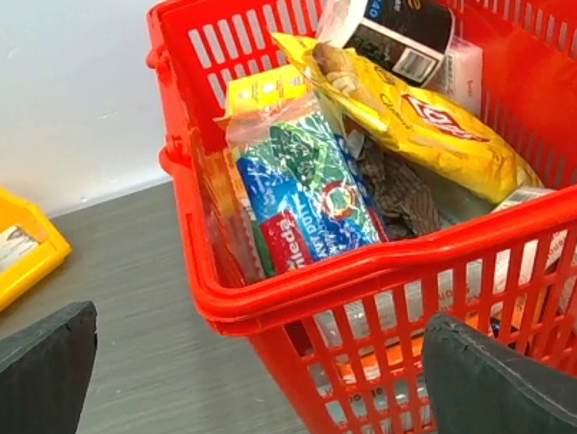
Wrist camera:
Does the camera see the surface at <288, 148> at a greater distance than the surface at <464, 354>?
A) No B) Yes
B
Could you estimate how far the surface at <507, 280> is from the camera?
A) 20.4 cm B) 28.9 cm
B
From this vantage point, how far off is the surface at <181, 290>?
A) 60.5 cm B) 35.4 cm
A
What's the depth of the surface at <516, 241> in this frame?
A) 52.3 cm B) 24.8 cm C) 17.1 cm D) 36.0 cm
B
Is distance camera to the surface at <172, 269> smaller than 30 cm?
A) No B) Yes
A
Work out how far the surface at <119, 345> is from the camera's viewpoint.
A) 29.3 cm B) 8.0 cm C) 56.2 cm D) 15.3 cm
C
